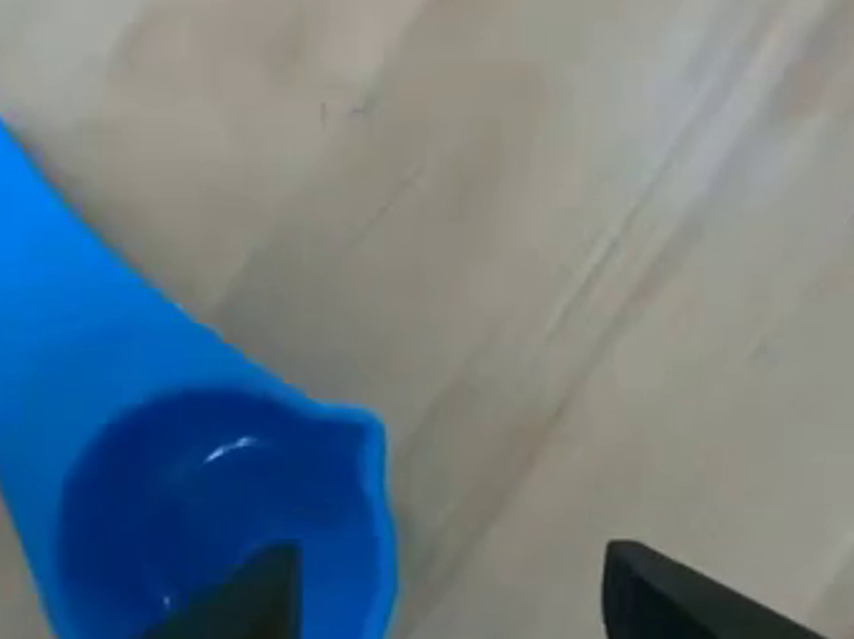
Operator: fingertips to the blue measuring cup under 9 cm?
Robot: Yes
